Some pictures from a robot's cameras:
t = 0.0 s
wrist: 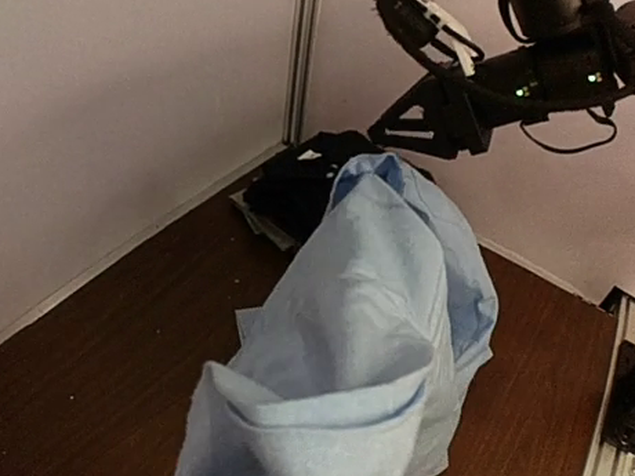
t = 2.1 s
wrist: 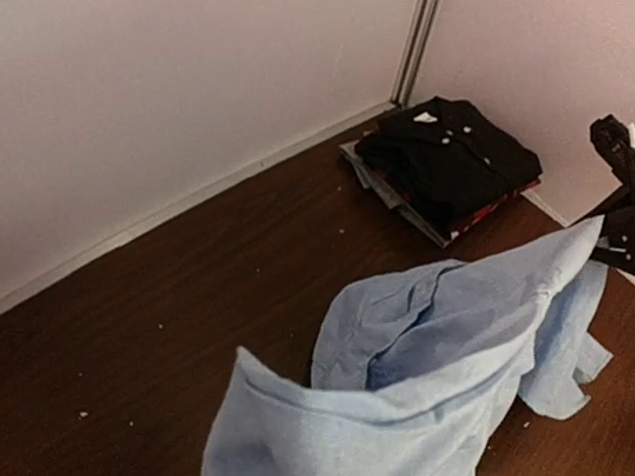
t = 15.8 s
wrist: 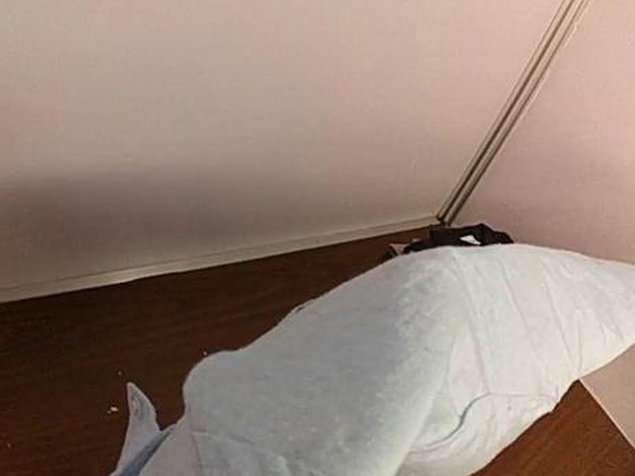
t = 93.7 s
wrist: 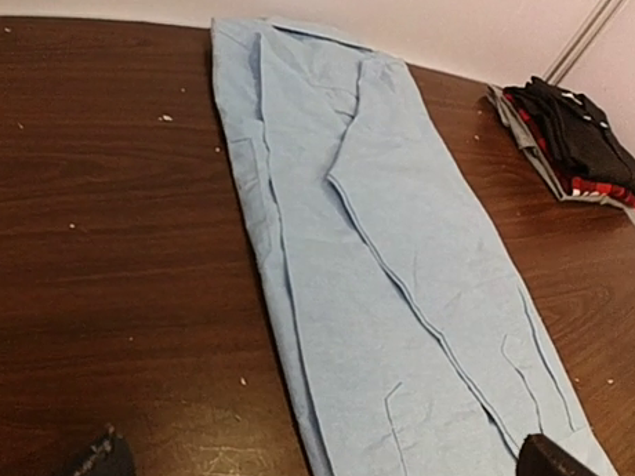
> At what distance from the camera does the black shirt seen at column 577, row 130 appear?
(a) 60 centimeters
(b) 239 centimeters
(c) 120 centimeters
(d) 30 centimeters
(a) 60 centimeters
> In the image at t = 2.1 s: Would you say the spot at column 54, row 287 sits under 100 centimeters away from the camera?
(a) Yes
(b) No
(a) Yes
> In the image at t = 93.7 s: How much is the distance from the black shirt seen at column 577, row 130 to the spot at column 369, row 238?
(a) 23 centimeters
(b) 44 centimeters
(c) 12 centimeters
(b) 44 centimeters
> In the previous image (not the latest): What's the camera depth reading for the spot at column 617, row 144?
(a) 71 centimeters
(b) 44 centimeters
(a) 71 centimeters
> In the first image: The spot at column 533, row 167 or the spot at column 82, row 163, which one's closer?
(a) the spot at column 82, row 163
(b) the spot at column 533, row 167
(a) the spot at column 82, row 163
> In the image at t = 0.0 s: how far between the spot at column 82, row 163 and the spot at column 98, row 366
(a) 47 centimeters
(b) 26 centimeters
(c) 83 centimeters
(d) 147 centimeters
(b) 26 centimeters
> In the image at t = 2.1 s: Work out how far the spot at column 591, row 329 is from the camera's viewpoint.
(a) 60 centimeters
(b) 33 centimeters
(a) 60 centimeters
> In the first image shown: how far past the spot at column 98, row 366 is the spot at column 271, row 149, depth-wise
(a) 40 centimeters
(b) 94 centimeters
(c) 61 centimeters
(a) 40 centimeters
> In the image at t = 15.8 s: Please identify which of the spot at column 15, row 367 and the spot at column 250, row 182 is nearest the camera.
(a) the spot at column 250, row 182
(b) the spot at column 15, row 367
(b) the spot at column 15, row 367
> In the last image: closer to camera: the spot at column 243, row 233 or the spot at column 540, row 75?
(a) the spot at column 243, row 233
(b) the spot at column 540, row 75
(a) the spot at column 243, row 233
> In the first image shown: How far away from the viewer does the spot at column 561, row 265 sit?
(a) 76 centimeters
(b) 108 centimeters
(a) 76 centimeters
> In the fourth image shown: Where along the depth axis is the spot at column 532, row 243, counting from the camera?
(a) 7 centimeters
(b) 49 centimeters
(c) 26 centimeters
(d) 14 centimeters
(b) 49 centimeters
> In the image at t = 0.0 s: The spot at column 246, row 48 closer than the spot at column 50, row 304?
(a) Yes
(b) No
(b) No
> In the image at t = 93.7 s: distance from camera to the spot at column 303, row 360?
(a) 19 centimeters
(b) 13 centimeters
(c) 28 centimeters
(c) 28 centimeters
